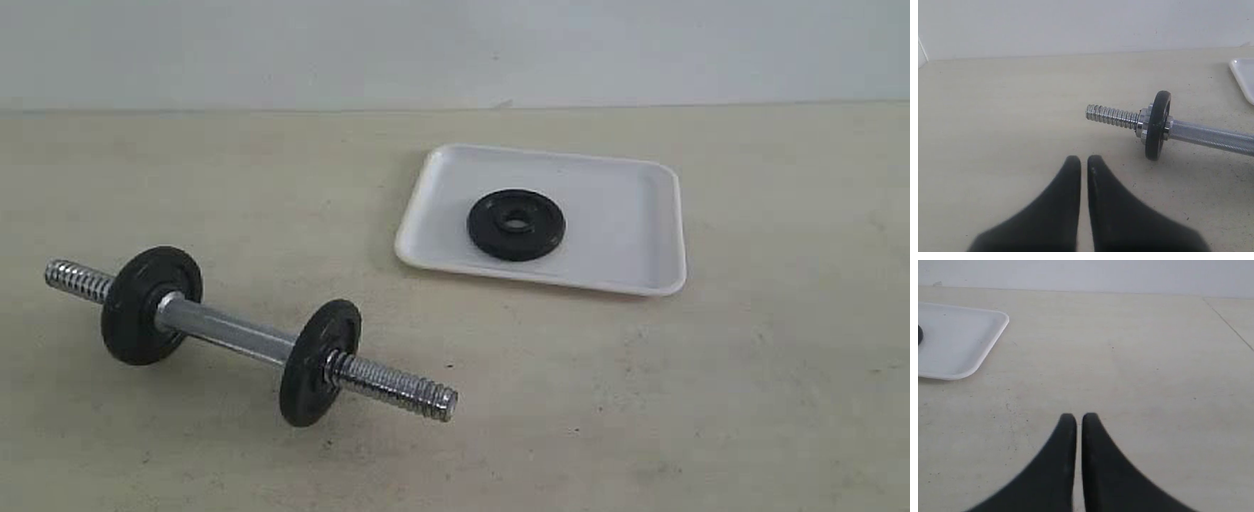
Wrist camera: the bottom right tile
How far must the end effector move forward until its tips are level with the tray at (958, 339)? Answer in a sentence. The forward offset of the tray at (958, 339) from the gripper's fingertips along the tool axis is 35.1 cm.
